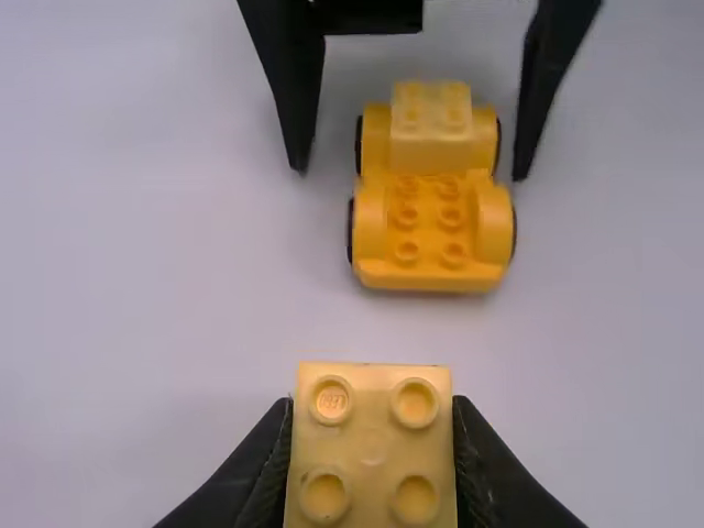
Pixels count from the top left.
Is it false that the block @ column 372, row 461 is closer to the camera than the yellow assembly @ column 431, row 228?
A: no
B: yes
A
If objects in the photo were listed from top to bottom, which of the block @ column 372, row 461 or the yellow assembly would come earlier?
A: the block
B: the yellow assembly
B
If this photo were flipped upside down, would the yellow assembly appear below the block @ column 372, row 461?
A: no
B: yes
B
